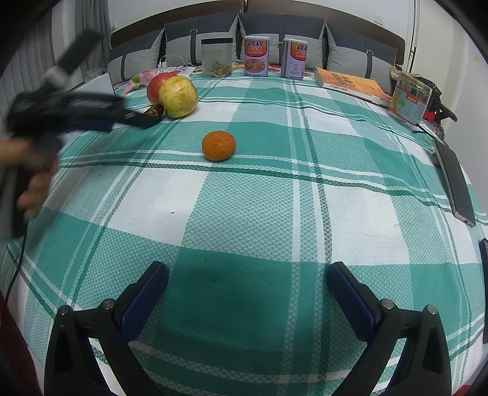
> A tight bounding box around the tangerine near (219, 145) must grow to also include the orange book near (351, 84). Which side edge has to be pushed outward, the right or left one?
Right.
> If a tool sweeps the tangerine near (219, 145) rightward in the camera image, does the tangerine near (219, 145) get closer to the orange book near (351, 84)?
Yes.
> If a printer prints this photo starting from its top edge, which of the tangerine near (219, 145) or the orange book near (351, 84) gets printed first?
The orange book.
